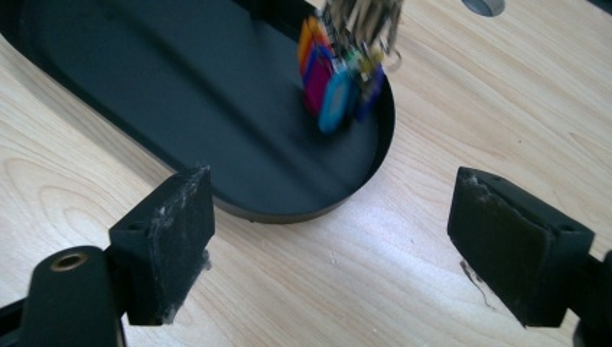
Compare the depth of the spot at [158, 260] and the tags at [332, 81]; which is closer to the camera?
spot at [158, 260]
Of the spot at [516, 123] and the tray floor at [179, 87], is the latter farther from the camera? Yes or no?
no
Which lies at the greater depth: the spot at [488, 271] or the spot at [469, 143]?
spot at [469, 143]
